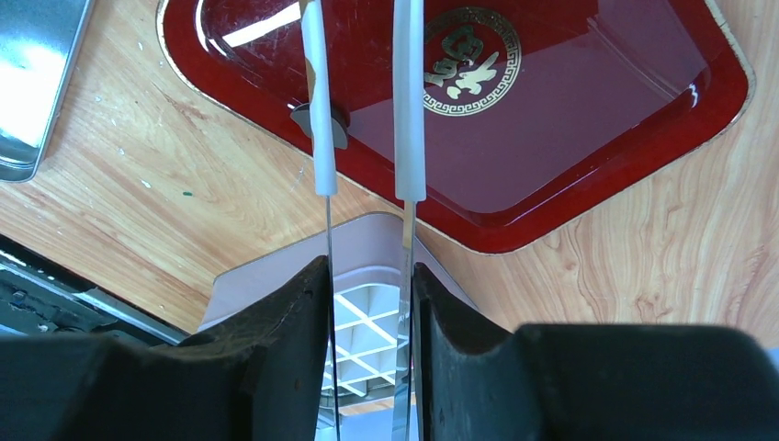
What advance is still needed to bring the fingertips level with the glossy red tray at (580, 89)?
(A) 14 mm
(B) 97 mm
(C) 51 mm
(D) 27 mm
B
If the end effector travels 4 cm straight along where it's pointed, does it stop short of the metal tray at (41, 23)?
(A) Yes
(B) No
A
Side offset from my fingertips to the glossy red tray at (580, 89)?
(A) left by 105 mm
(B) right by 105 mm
B
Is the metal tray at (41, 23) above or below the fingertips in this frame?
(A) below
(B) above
B
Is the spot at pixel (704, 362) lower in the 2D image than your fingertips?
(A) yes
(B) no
A
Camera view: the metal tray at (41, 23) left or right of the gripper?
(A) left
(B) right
A
